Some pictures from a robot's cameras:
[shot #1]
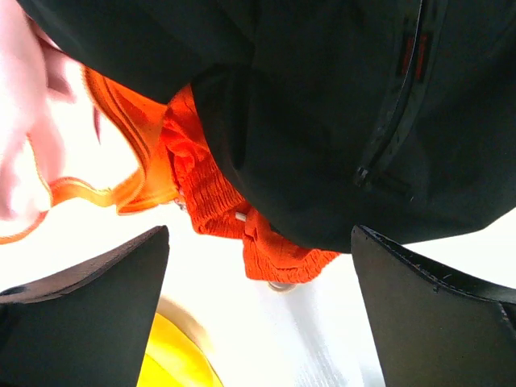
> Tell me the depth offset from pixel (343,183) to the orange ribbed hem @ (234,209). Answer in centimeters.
~6.4 centimeters.
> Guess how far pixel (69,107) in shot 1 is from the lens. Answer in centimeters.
~20.8 centimeters.
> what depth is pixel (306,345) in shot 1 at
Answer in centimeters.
~31.8 centimeters.
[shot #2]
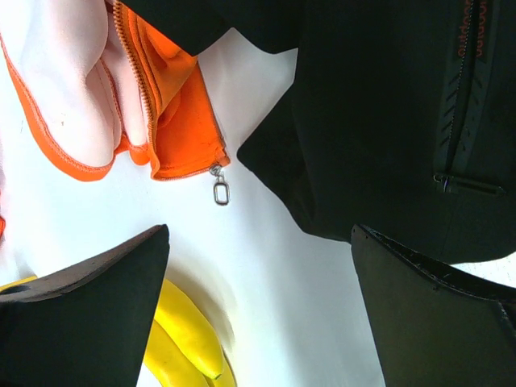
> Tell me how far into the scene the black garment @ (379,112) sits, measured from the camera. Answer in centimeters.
~17.9 centimeters.
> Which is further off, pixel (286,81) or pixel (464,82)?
Pixel (286,81).
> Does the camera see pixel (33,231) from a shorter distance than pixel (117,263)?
No.
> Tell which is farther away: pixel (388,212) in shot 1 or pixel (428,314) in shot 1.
Pixel (388,212) in shot 1.
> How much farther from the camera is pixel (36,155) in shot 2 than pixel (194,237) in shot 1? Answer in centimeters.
13.3 centimeters.
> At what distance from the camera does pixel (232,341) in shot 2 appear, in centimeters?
~34.0 centimeters.
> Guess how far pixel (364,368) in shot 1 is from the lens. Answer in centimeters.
~30.2 centimeters.
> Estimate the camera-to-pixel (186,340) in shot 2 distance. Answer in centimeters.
~29.7 centimeters.
